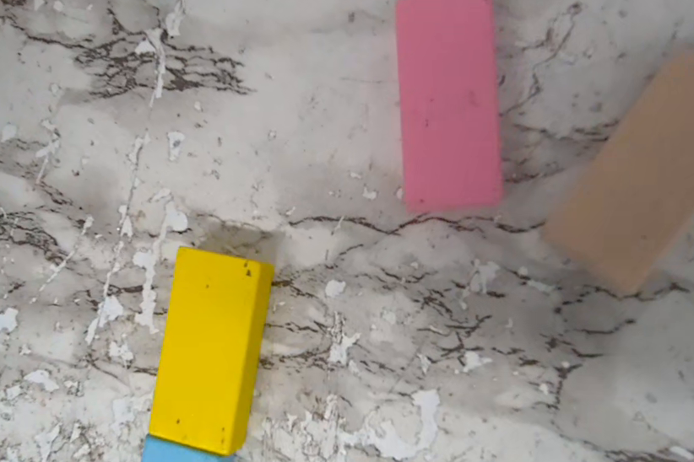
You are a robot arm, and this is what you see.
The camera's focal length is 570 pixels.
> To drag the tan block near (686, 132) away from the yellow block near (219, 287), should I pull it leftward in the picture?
no
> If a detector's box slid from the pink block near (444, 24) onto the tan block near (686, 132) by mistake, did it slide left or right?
right
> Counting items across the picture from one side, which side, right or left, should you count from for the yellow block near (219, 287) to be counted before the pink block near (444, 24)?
left
